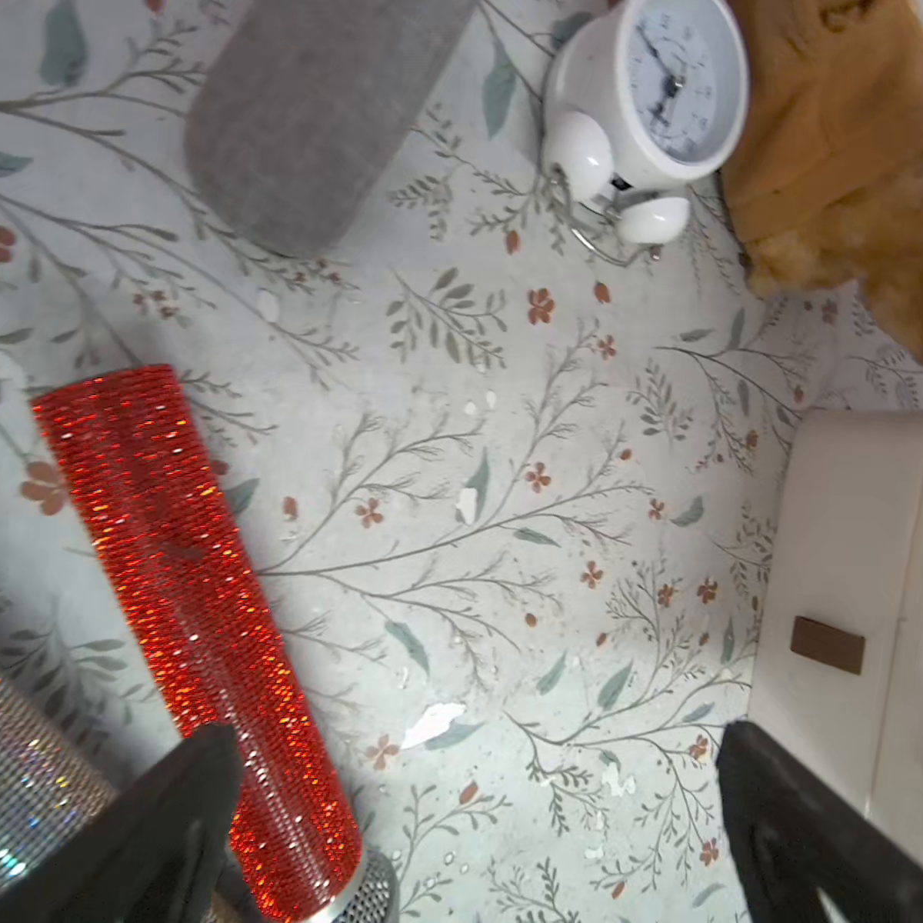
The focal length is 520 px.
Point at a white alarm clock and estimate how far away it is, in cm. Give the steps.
Pixel: (646, 81)
Opposite edges: (544, 117), (743, 125)
Size in pixels = √((743 − 544)² + (125 − 117)²) = 199 px
Physical size ≈ 8.6 cm
Distance = focal length × physical size ÷ size in pixels = 520 × 8.6 ÷ 199 = 22.5 cm
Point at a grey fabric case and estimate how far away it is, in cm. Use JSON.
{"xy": [323, 74], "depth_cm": 16.9}
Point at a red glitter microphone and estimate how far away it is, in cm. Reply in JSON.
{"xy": [118, 421], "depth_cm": 16.6}
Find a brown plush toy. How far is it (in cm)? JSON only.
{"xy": [846, 206], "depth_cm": 24.2}
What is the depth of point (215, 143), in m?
0.16
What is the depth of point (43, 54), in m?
0.17
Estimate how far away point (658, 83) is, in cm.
21.8
